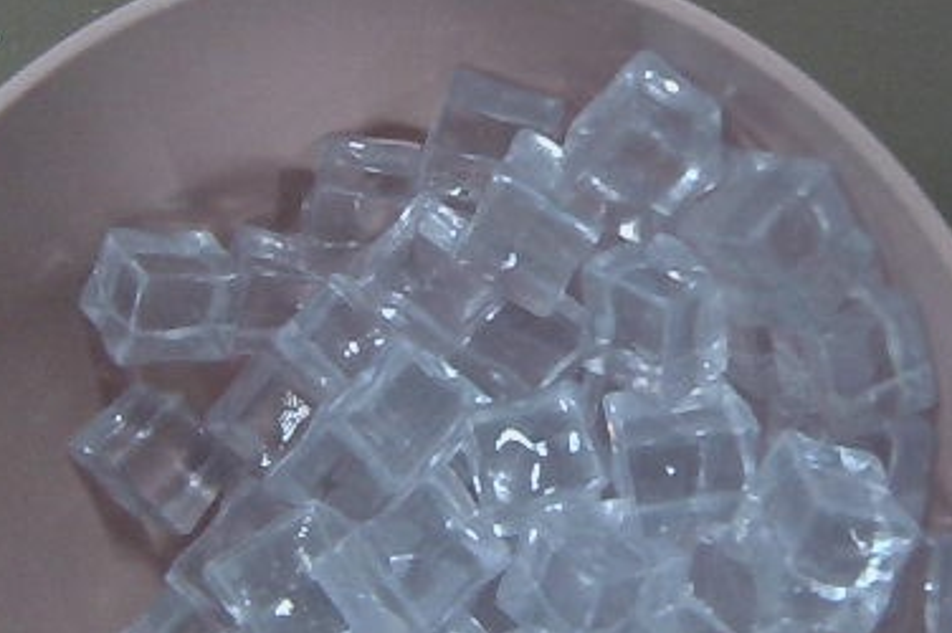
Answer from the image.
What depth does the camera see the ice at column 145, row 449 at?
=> About 9.1 in.
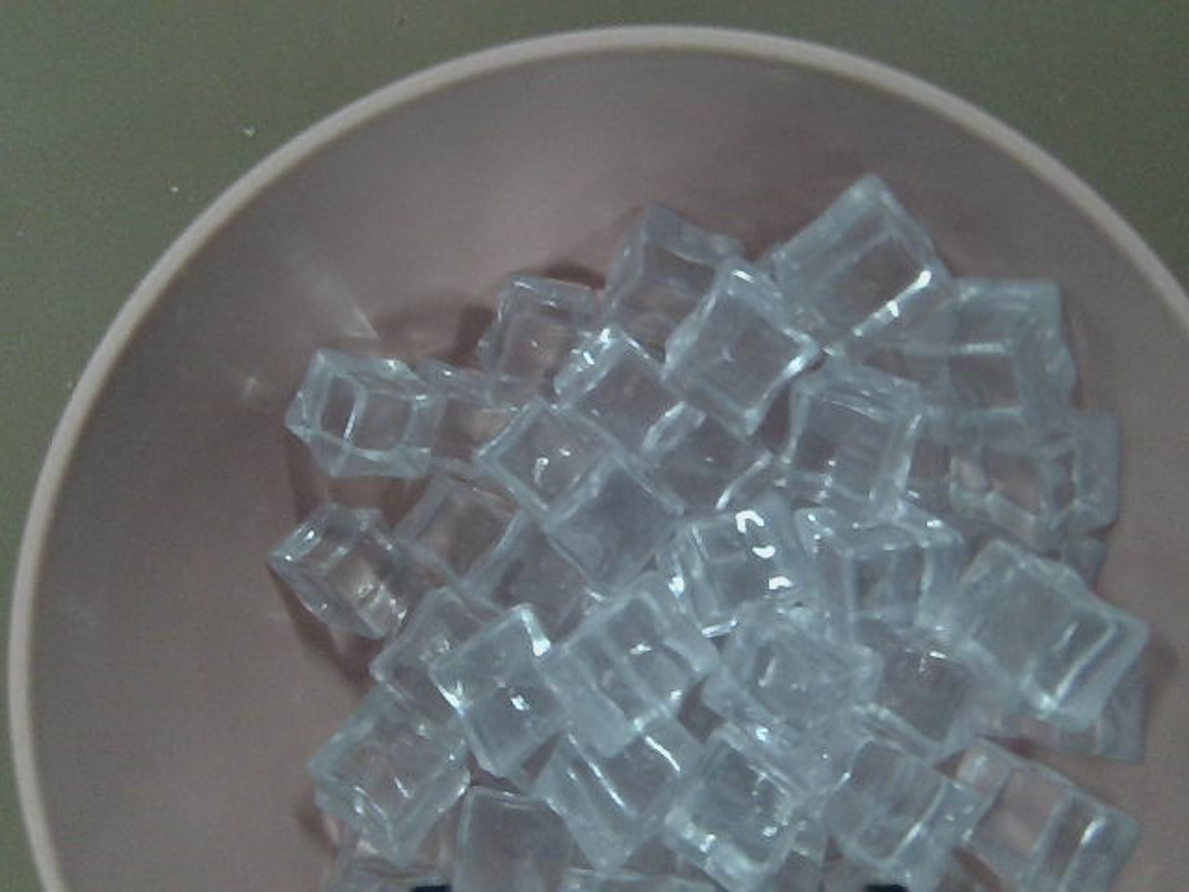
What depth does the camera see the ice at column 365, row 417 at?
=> About 6.8 in.
